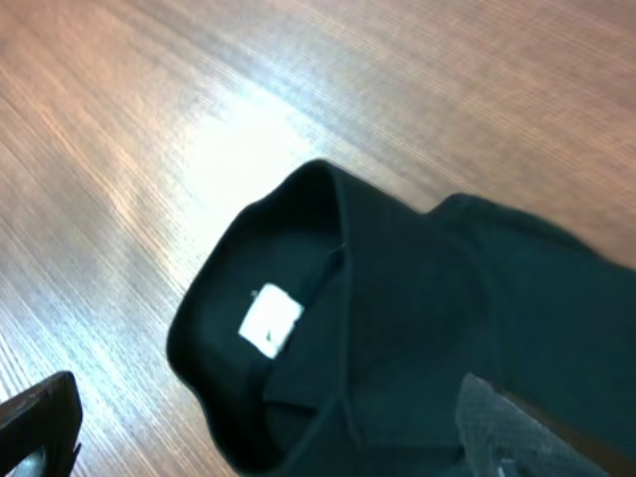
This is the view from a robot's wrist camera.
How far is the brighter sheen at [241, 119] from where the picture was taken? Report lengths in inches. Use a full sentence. Looking through the camera, the brighter sheen at [241, 119] is about 11 inches away.
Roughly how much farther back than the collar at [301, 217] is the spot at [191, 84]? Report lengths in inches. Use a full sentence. Measured from the camera, the spot at [191, 84] sits behind the collar at [301, 217] by 2 inches.
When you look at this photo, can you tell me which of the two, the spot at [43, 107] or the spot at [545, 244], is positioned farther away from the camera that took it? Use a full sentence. Between the spot at [43, 107] and the spot at [545, 244], the greater distance from the camera belongs to the spot at [43, 107].
